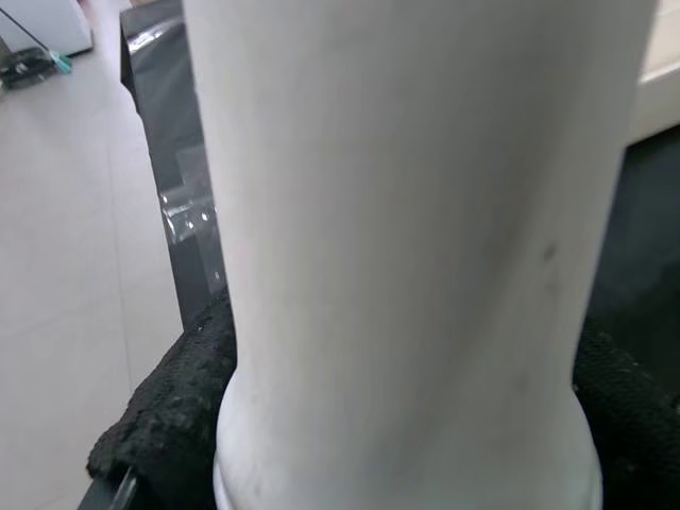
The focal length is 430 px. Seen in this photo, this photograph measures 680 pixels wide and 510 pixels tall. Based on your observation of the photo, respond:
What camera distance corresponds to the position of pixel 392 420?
64 millimetres

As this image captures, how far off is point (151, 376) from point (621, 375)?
2.89 inches

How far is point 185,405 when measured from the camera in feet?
0.206

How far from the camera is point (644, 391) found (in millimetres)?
63

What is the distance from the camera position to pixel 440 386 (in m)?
0.064

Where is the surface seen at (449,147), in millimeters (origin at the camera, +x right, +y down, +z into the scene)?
(13, -13, 53)

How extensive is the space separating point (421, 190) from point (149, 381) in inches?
1.96

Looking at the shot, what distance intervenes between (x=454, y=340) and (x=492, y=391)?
12mm

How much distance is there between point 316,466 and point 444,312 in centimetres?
3.1

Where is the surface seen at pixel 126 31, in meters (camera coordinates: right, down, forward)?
(-0.292, -0.301, 0.575)

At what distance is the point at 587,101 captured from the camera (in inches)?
2.19

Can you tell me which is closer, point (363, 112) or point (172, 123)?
point (363, 112)

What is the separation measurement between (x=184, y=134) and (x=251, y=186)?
0.973 ft

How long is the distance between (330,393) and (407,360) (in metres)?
0.013

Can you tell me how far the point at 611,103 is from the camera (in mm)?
63

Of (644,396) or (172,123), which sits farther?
(172,123)

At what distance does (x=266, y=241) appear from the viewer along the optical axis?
0.062 meters

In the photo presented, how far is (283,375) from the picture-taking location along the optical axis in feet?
0.215

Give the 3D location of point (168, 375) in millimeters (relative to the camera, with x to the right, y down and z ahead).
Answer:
(-27, 18, 65)

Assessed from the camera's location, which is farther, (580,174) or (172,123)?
(172,123)

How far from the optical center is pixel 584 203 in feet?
0.208
